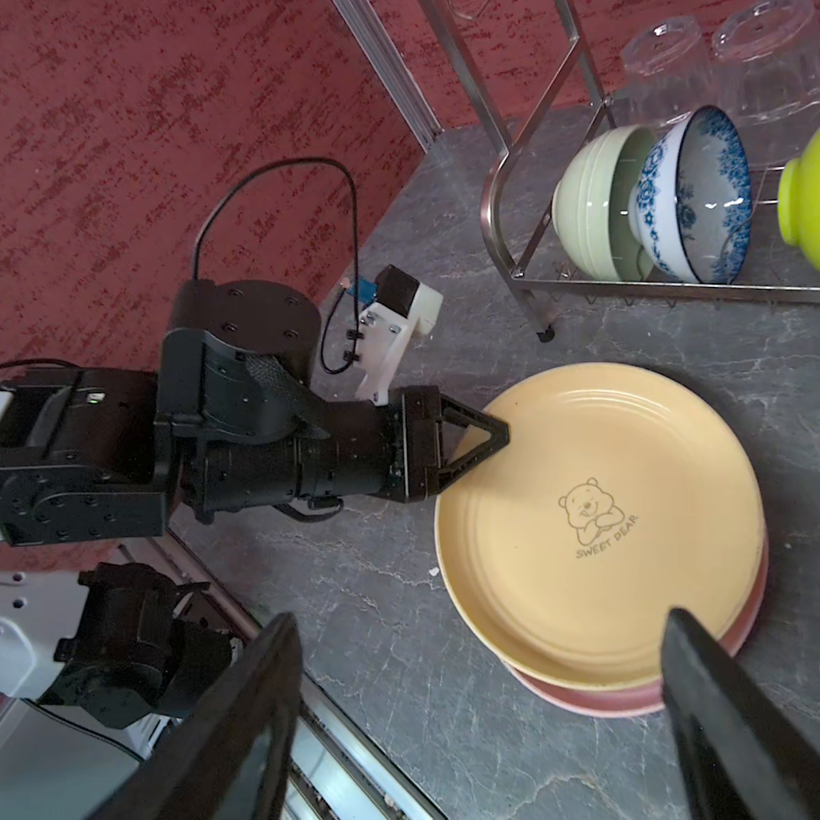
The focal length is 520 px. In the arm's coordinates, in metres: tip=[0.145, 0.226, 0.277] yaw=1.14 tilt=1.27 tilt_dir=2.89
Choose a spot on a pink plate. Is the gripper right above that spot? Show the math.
Pink plate: pixel (590, 696)
Spot straight below the gripper: (738, 783)
Error right in the picture ≈ -0.061 m
Error up in the picture ≈ 0.038 m
Picture right, in the arm's axes = (cos(yaw), sin(yaw)) = (cos(1.14), sin(1.14)) = (0.418, 0.909)
Picture up, in the arm's axes = (-sin(yaw), cos(yaw)) = (-0.909, 0.418)
Move = error right · picture right + error up · picture up = -0.061 · (0.418, 0.909) + 0.038 · (-0.909, 0.418) = (-0.060, -0.040) m
Goal = tip + move = (0.145, 0.226) + (-0.060, -0.040) = (0.085, 0.186) m
Distance to move = √((-0.060)² + (-0.040)²) = 0.072 m
Lined up (within 0.02 m)? 0.072 ≥ 0.02, so no
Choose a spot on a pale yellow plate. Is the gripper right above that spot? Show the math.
Pale yellow plate: pixel (598, 521)
Spot straight below the gripper: (738, 783)
Error right in the picture ≈ -0.040 m
Error up in the picture ≈ 0.132 m
Picture right, in the arm's axes = (cos(yaw), sin(yaw)) = (cos(1.14), sin(1.14)) = (0.418, 0.909)
Picture up, in the arm's axes = (-sin(yaw), cos(yaw)) = (-0.909, 0.418)
Move = error right · picture right + error up · picture up = -0.040 · (0.418, 0.909) + 0.132 · (-0.909, 0.418) = (-0.137, 0.019) m
Goal = tip + move = (0.145, 0.226) + (-0.137, 0.019) = (0.008, 0.245) m
Distance to move = √((-0.137)² + 0.019²) = 0.138 m
Lined up (within 0.02 m)? 0.138 ≥ 0.02, so no
